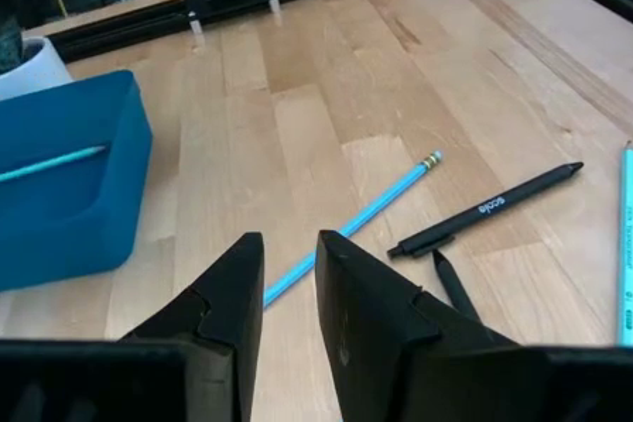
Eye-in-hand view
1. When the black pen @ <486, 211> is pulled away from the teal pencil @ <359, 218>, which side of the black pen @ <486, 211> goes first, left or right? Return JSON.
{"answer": "right"}
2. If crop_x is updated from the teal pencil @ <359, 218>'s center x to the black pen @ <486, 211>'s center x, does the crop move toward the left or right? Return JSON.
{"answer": "right"}
